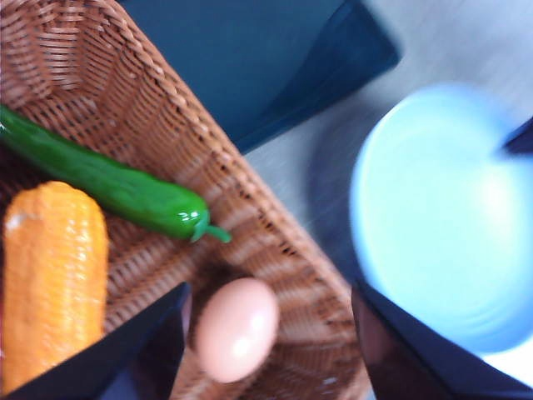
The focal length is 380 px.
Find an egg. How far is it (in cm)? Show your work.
Location: (239, 318)
Edges: (202, 312), (271, 347)
Apparent size = sqrt((271 - 202)**2 + (347 - 312)**2) = 77 px
Real size ~ 4.4 cm
Distance from the camera = focal length * real size / apparent size = 380 * 4.4 / 77 = 21.7 cm
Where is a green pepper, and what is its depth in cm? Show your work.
Location: (158, 204)
Edges: (100, 203), (119, 163)
Apparent size = sqrt((119 - 100)**2 + (203 - 163)**2) = 44 px
Real size ~ 2.7 cm
Distance from the camera = focal length * real size / apparent size = 380 * 2.7 / 44 = 23.3 cm
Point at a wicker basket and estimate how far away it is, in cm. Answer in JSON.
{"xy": [84, 74], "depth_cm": 25.3}
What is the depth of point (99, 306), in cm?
19.5
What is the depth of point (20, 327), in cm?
17.3
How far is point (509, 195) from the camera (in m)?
0.38
